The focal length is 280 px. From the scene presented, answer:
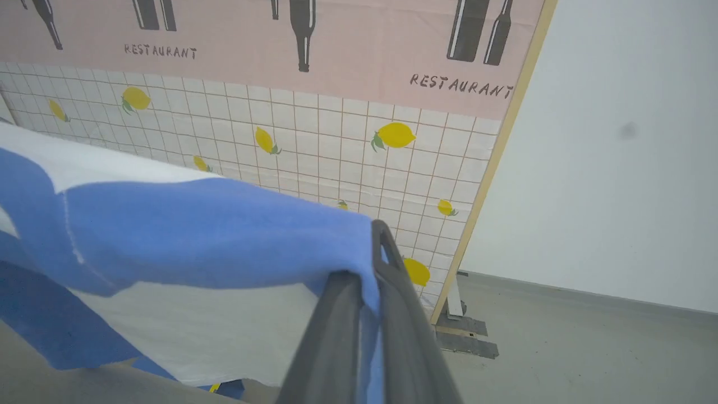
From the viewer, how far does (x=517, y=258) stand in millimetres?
855

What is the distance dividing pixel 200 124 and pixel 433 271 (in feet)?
2.155

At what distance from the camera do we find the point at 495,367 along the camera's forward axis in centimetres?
74.7

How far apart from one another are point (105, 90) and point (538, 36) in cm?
89.6

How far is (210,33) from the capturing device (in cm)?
51.5

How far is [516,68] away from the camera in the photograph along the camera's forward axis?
446 mm

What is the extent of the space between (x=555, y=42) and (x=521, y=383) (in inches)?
32.47

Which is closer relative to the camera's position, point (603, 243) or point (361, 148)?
point (361, 148)

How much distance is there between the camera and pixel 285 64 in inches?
20.43

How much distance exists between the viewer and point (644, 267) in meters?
0.780

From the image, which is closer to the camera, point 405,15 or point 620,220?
point 405,15

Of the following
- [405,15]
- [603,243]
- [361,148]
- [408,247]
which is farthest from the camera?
[603,243]

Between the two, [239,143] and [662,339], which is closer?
[239,143]

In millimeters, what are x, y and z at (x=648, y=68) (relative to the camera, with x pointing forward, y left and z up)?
(544, -605, 276)

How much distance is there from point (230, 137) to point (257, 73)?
167mm

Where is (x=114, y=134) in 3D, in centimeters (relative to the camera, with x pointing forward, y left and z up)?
(69.0, 62.7, 17.1)

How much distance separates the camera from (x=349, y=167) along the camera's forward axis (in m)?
0.602

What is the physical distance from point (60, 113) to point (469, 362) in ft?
4.209

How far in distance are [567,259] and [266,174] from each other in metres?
0.896

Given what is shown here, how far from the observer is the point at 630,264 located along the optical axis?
78.5 centimetres

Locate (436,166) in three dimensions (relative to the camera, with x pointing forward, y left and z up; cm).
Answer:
(55.9, -15.8, 6.8)

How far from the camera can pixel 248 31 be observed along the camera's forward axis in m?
0.500

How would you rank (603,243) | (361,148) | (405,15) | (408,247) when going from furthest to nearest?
(603,243) → (408,247) → (361,148) → (405,15)
